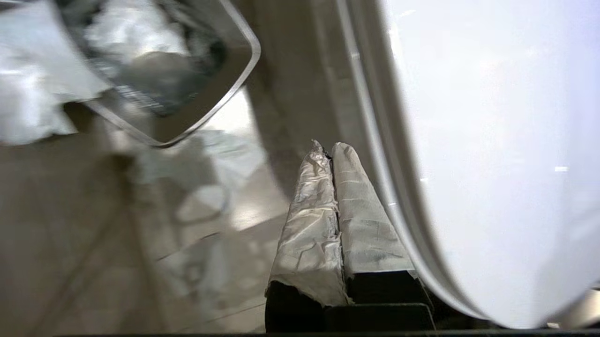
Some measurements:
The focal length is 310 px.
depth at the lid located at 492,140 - 27.8 cm
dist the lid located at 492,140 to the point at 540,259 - 15.6 cm
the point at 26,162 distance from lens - 31.6 cm
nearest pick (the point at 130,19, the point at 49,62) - the point at 49,62
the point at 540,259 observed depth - 32.5 cm
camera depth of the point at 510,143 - 28.5 cm
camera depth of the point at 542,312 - 32.2 cm
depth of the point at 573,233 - 32.8 cm
